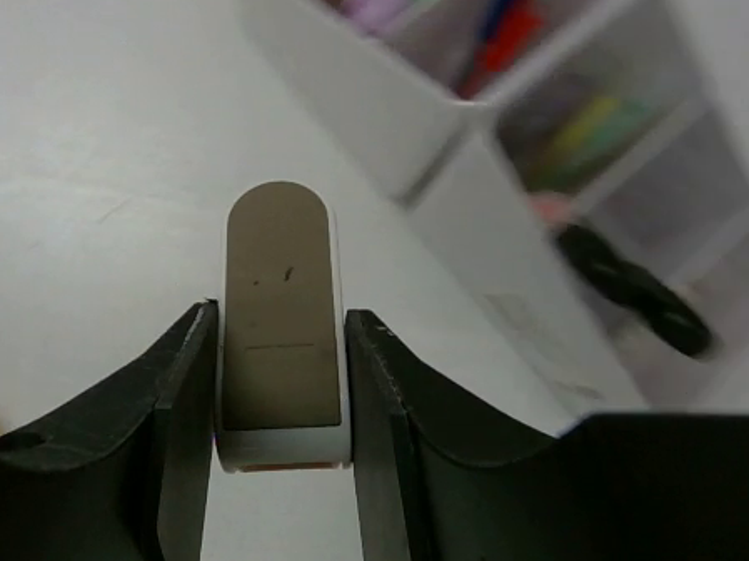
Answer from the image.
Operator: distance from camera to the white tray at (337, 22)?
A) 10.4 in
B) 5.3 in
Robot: A
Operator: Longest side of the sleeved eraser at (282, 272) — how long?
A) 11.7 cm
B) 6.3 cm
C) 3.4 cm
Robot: B
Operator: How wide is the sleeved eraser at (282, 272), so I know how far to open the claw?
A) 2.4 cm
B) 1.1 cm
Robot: A
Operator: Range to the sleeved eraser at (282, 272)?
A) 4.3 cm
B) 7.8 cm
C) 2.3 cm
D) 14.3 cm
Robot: D
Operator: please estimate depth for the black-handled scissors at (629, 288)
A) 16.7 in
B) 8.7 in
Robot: B
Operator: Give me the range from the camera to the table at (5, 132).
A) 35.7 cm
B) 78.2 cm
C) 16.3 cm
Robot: A
